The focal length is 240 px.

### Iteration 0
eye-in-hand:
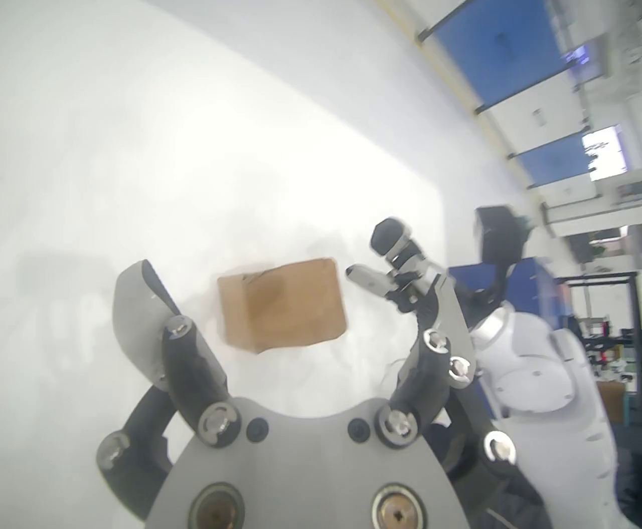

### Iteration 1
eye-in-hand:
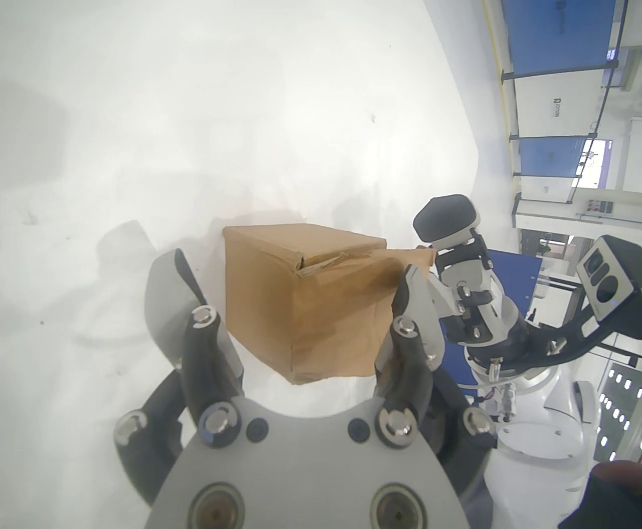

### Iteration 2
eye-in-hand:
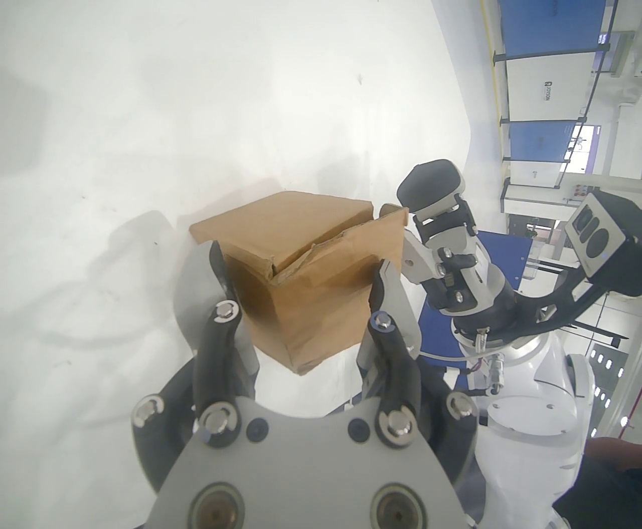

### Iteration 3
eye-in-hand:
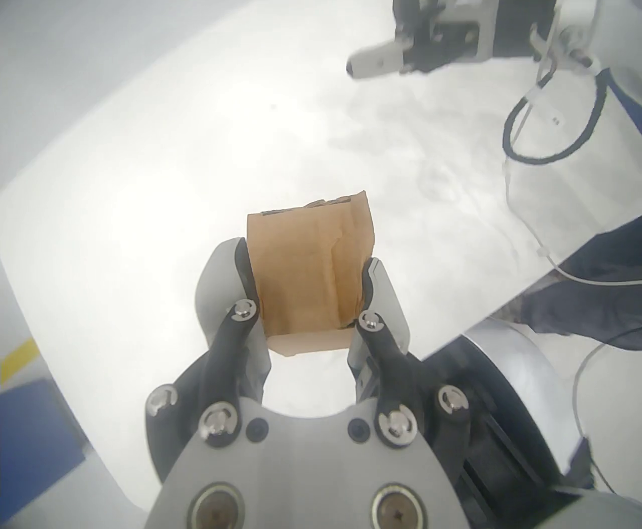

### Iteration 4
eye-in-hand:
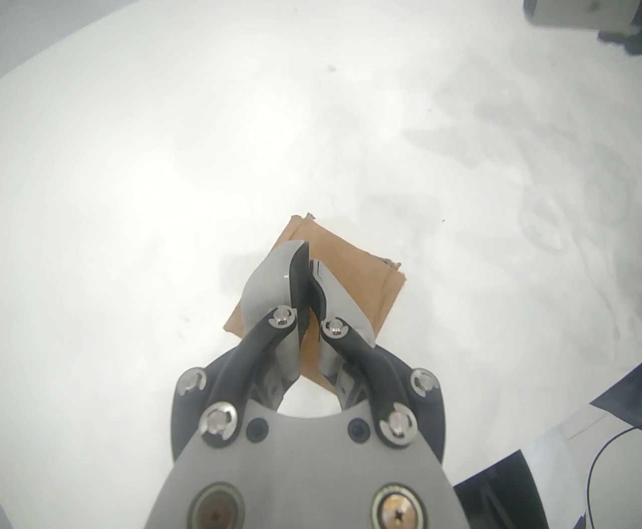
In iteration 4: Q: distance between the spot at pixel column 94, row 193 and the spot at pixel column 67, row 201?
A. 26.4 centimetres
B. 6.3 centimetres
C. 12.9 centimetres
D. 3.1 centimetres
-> D
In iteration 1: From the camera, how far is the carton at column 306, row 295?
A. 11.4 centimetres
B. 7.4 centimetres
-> A
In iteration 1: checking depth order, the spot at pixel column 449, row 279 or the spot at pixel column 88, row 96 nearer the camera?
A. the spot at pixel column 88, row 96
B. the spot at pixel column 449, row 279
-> A
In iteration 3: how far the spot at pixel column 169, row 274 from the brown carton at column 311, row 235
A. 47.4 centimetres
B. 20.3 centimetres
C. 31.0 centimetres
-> C
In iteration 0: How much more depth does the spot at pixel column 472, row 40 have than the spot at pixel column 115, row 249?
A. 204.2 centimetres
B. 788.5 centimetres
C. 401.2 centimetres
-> A
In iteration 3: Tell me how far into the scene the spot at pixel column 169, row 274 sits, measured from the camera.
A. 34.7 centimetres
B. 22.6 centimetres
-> A
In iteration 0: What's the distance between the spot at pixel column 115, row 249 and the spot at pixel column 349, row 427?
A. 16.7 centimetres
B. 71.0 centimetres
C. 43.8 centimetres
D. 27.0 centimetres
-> D
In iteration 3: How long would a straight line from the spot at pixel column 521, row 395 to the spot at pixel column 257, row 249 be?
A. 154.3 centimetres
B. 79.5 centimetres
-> B
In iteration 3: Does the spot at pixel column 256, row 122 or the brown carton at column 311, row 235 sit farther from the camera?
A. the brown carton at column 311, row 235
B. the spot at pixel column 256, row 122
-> B
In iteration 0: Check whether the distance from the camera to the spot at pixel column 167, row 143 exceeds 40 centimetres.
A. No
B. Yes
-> A
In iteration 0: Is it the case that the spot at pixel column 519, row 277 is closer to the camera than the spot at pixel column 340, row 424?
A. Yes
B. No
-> B
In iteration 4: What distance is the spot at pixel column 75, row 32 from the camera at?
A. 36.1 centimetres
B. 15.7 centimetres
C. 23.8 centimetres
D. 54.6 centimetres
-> C
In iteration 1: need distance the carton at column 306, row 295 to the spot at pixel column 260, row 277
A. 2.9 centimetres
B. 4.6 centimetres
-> A
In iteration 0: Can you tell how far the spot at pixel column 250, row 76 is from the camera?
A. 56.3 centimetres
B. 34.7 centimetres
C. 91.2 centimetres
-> B
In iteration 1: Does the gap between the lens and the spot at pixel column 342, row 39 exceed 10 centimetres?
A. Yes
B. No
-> A
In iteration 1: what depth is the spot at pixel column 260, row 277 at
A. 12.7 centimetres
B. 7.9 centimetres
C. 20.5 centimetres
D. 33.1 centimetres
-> A
